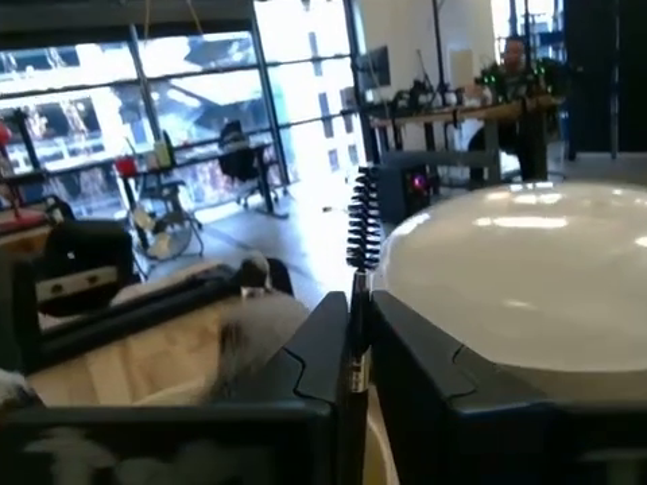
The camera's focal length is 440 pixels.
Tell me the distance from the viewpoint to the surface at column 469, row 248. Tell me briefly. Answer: Maybe 0.12 metres.
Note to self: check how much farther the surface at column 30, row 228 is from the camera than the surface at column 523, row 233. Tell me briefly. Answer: Approximately 1.26 metres.
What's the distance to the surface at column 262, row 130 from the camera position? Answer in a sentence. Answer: Its depth is about 4.74 metres.
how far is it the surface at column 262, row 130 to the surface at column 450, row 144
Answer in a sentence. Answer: They're about 2.15 metres apart.
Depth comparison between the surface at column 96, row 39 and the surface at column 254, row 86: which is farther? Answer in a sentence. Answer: It's the surface at column 254, row 86.
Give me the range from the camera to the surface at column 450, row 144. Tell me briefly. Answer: Approximately 3.47 metres.
